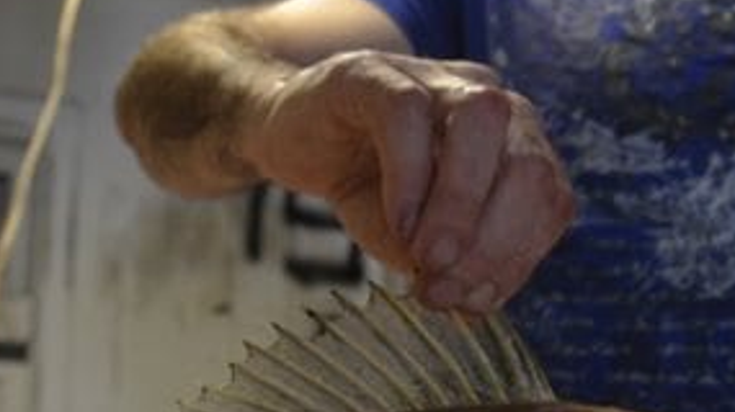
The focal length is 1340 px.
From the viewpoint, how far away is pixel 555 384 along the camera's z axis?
3.83ft

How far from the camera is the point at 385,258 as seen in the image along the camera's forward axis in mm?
791

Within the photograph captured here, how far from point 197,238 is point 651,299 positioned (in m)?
2.48

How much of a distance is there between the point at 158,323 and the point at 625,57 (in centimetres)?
234

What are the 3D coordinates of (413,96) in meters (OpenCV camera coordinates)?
(0.02, -0.06, 0.69)

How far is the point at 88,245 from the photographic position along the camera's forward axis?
342 centimetres

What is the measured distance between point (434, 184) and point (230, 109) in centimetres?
37

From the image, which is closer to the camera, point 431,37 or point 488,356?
point 488,356

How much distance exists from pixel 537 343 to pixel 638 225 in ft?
0.47

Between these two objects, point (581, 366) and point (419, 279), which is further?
point (581, 366)

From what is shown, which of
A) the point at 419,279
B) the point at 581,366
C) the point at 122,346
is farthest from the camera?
the point at 122,346

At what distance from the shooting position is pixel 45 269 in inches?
133

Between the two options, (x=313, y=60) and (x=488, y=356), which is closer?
(x=488, y=356)

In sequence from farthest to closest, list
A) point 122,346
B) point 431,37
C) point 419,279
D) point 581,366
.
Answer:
point 122,346
point 431,37
point 581,366
point 419,279

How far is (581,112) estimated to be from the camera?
1255 millimetres

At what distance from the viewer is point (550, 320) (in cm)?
118

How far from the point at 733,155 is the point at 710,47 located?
4.8 inches

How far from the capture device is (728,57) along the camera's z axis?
127 centimetres

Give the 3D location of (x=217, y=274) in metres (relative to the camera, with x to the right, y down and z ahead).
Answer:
(-0.39, 0.18, 3.54)

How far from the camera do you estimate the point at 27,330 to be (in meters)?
3.30

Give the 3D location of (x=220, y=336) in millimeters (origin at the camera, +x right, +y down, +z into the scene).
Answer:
(-380, 338, 3481)

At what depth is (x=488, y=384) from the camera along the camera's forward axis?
2.43ft

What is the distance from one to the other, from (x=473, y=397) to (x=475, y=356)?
0.08ft
